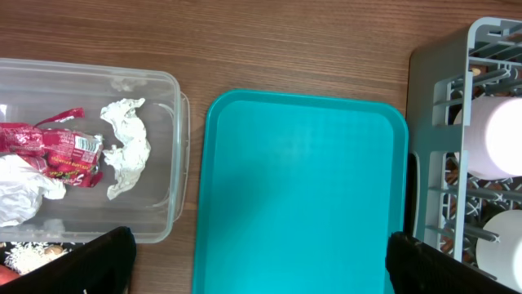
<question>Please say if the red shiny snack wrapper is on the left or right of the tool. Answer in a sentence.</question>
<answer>Pretty sure it's left.</answer>
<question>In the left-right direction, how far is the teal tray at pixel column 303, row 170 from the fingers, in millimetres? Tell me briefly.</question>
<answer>Approximately 63 millimetres to the right.</answer>
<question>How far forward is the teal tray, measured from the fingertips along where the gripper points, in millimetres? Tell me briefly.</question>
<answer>Close to 275 millimetres.</answer>
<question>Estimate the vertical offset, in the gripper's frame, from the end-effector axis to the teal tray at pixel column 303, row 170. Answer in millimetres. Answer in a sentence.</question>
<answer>It's 134 millimetres down in the gripper's frame.</answer>
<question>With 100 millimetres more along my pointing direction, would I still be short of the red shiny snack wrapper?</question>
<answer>Yes</answer>
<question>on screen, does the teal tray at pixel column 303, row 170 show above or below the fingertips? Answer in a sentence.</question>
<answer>In the photo, the teal tray at pixel column 303, row 170 is above the fingertips.</answer>
